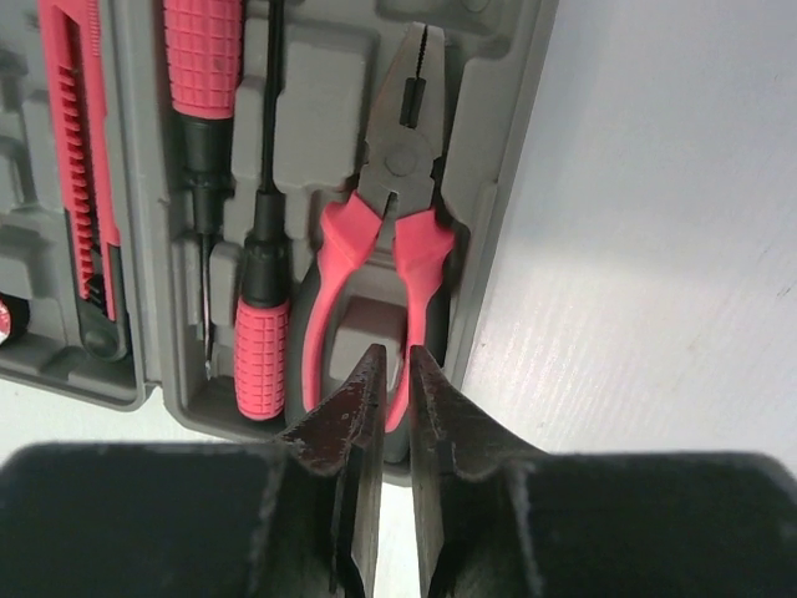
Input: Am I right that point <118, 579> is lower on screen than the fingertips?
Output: Yes.
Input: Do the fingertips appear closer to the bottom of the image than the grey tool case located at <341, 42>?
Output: Yes.
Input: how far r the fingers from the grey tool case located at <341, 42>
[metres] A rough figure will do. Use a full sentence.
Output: The distance separating the grey tool case located at <341, 42> from the fingertips is 0.09m.
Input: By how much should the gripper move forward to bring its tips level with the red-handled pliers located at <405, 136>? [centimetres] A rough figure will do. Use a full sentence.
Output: Moving straight along its axis, the tool tip reaches the level of the red-handled pliers located at <405, 136> after 5cm.
